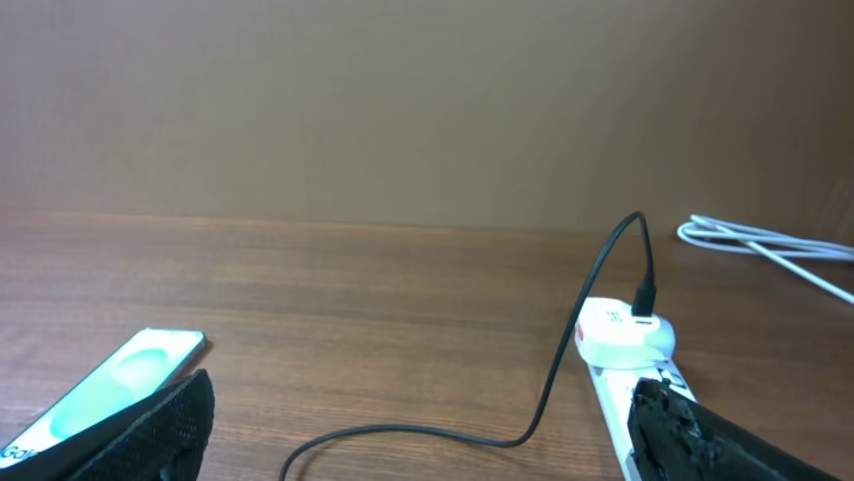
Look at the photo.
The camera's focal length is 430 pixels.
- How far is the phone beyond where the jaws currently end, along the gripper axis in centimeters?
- Roughly 22.9 cm
